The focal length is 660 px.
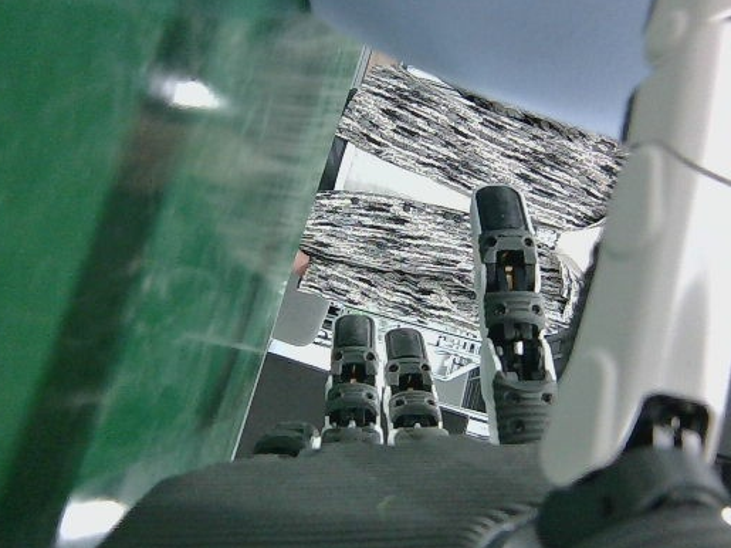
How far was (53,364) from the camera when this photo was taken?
88mm

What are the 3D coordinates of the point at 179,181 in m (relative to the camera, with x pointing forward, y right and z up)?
(0.114, -0.032, 0.016)

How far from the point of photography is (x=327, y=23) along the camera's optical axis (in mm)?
182

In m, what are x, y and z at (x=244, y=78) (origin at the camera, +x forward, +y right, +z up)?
(0.133, -0.024, 0.039)

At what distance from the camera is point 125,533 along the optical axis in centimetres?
9.0

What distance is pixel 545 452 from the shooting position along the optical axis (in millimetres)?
82

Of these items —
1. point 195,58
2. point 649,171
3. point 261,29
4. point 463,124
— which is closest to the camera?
point 649,171

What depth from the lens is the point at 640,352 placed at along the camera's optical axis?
0.245ft

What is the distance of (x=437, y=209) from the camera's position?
1271mm

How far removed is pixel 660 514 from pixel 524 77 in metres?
0.109

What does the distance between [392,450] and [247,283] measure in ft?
0.350

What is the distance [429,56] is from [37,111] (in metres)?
0.111

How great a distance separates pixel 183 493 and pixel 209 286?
0.206ft

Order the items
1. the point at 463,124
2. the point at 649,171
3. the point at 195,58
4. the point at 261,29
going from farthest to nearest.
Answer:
1. the point at 463,124
2. the point at 261,29
3. the point at 195,58
4. the point at 649,171

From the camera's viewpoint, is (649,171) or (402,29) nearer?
(649,171)

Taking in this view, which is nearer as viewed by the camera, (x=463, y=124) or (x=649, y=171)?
(x=649, y=171)

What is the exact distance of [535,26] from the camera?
13.9 cm

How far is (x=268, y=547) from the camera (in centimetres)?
8.4

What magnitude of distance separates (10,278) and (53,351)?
0.017 m

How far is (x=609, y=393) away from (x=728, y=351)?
0.050 ft

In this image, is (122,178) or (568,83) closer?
(122,178)

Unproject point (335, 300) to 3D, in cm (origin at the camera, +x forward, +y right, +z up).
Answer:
(132.7, -6.0, -5.3)

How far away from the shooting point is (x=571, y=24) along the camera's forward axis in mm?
135
